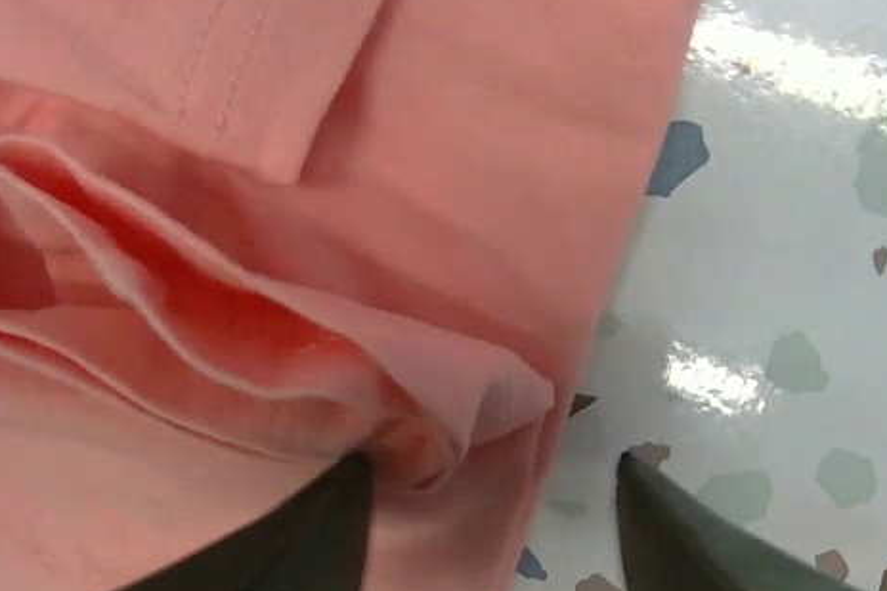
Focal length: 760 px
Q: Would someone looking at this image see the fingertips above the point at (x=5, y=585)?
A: Yes.
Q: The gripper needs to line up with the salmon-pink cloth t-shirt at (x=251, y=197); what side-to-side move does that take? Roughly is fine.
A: 43 millimetres to the left.
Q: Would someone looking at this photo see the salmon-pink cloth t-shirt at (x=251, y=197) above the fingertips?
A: Yes.
